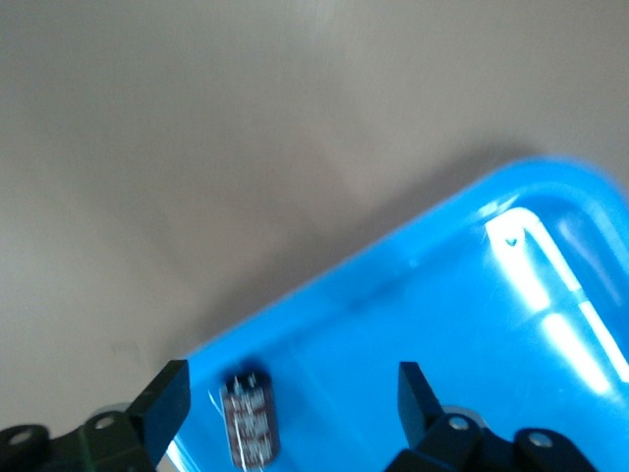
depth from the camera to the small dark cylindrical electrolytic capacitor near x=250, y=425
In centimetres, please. approximately 20.9 centimetres
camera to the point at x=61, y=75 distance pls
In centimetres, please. approximately 22.1 centimetres
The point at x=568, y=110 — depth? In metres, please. approximately 0.176 metres
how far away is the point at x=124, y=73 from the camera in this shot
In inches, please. approximately 8.4 inches
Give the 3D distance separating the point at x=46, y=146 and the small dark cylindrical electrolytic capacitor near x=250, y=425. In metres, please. approximately 0.206 metres
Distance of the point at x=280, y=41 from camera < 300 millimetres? yes
